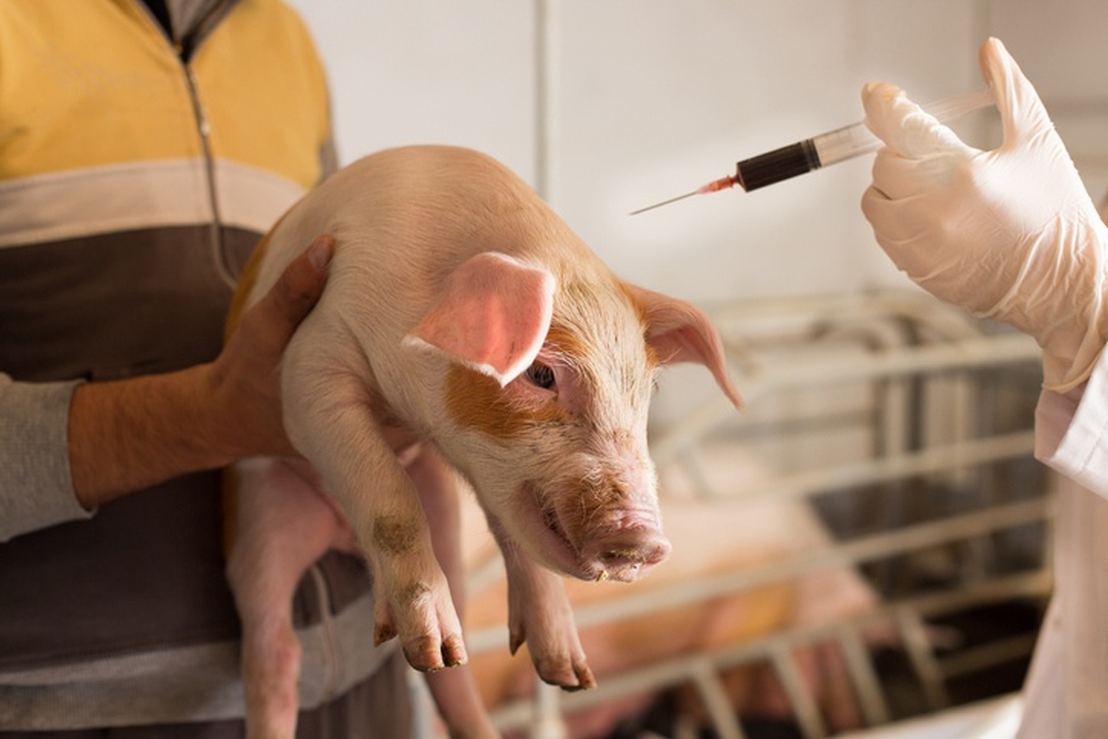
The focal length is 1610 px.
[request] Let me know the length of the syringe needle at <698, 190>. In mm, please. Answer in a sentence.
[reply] In real life, the syringe needle at <698, 190> is about 49 mm long.
